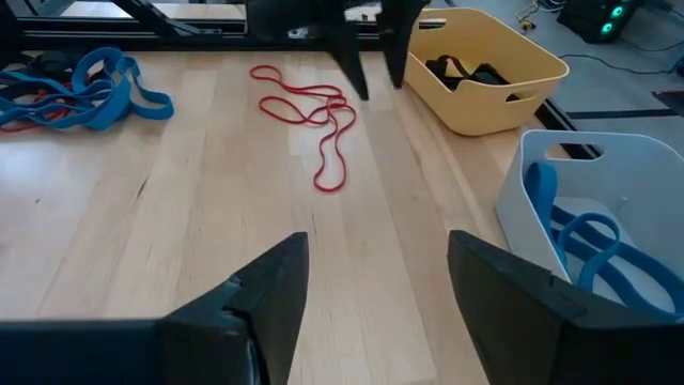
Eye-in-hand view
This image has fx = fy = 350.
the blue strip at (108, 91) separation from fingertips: 43.6 centimeters
